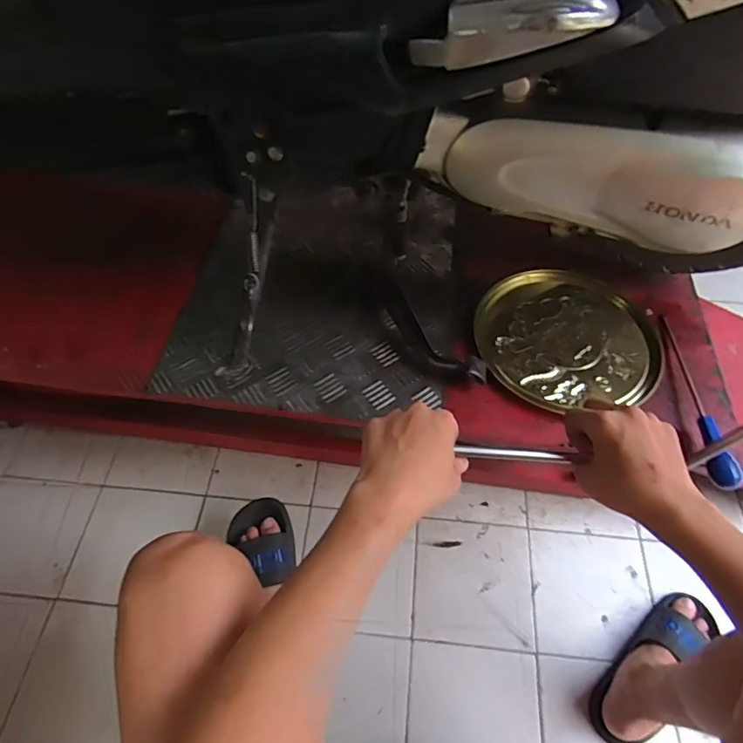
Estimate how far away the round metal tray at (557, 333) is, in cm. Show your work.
Edges: (474, 341), (661, 343)
Real size ≈ 27.6 cm
Apparent size = √((661 - 474)² + (343 - 341)²) = 187 px
Focal length ≈ 500 px
Distance = focal length × real size / apparent size = 500 × 27.6 / 187 = 73.8 cm
